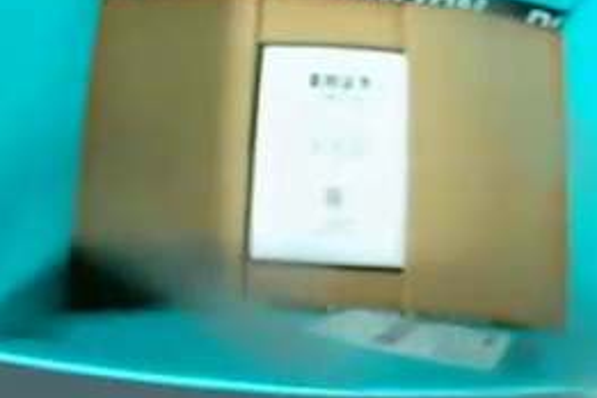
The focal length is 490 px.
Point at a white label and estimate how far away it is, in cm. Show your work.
Position in the image: (328, 149)
Endpoints: (252, 152), (408, 158)
Size in the image = sqrt((408 - 252)^2 + (158 - 152)^2) = 156 px
Real size: about 11.4 cm
Depth = focal length * real size / size in the image = 490 * 11.4 / 156 = 35.8 cm
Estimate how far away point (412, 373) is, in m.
0.213
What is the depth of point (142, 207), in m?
0.345
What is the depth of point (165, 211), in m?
0.346
